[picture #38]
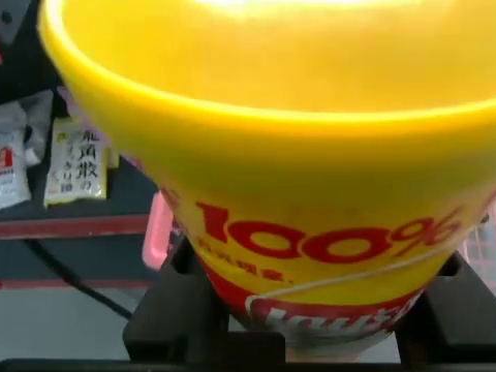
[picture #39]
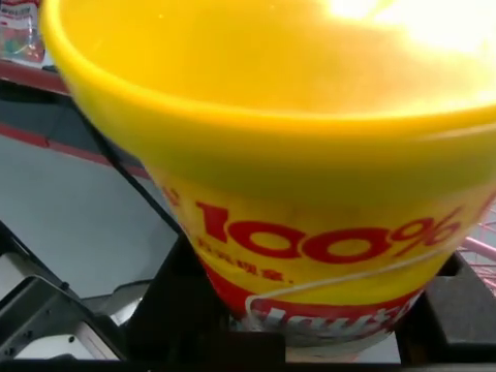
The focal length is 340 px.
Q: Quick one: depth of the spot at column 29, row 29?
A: I'd say 691 mm.
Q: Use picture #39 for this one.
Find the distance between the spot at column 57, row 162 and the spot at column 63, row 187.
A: roughly 96 mm
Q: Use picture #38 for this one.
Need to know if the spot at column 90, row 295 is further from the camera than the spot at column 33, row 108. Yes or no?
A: Yes
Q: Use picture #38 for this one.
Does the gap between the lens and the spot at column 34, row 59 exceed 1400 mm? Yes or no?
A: No
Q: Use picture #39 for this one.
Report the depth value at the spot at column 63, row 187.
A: It's roughly 1181 mm from the lens.
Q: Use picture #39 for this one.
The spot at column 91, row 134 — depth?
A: Close to 1107 mm.
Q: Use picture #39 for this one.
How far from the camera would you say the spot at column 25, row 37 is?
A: About 695 mm from the camera.
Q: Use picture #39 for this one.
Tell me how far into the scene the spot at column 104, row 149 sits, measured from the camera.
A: Approximately 1080 mm.
